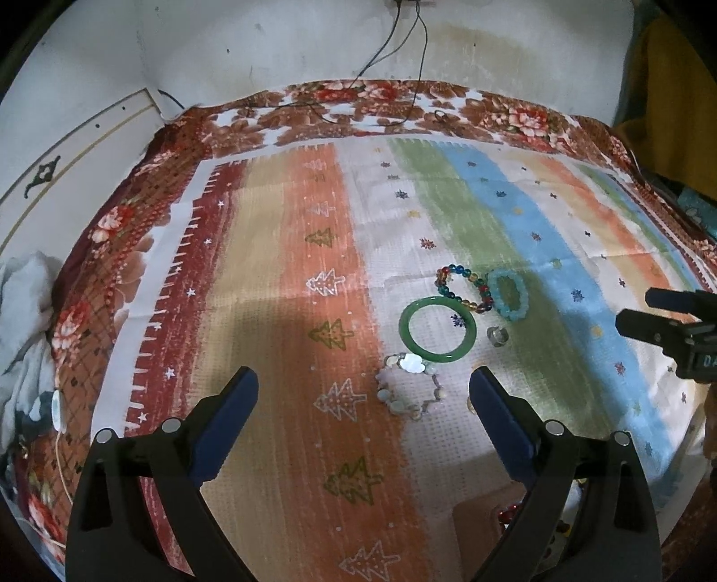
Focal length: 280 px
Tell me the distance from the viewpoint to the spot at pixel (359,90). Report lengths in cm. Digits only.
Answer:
73.9
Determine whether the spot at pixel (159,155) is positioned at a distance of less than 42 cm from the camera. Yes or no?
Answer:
no
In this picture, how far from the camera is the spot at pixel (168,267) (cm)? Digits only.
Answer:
31.3
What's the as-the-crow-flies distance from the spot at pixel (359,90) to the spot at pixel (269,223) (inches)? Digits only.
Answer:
27.8
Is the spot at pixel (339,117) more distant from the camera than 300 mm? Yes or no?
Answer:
yes
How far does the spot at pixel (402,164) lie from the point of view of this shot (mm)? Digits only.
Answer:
481
